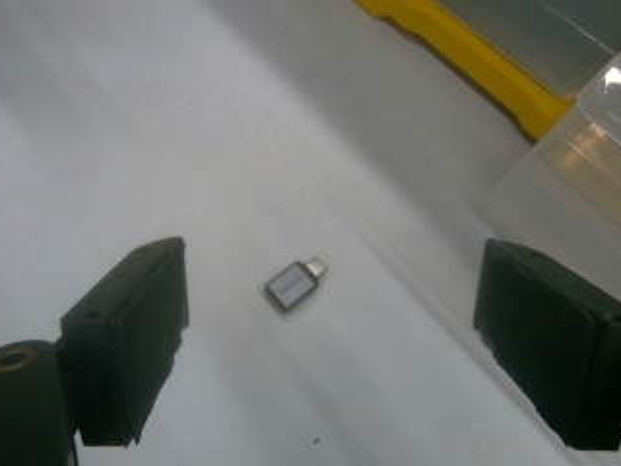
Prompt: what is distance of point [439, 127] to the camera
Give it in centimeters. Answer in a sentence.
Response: Point [439, 127] sits 24.0 centimeters from the camera.

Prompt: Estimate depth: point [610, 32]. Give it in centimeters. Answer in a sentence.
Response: In camera coordinates, point [610, 32] has a depth of 19.9 centimeters.

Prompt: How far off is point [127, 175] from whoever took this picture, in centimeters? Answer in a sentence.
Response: The range from the camera to point [127, 175] is 19.3 centimeters.

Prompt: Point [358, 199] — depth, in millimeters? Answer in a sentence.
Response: Point [358, 199] is at a depth of 209 millimeters.

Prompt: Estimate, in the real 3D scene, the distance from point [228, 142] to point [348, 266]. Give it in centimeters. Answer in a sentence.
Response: Point [228, 142] and point [348, 266] sit about 8.7 centimeters from each other.

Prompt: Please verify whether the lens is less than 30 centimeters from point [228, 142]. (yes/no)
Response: Yes

